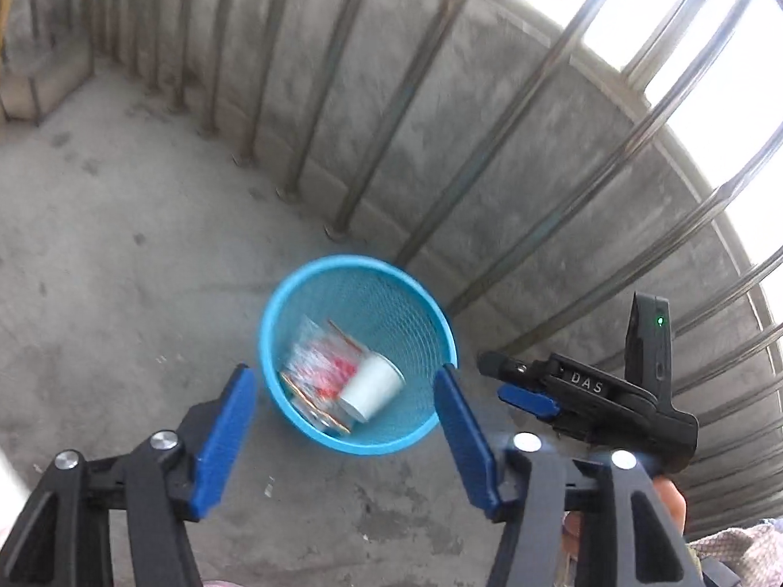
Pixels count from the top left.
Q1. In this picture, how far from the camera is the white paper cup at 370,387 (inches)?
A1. approximately 19.4 inches

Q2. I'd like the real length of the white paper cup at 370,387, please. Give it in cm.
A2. approximately 10.3 centimeters

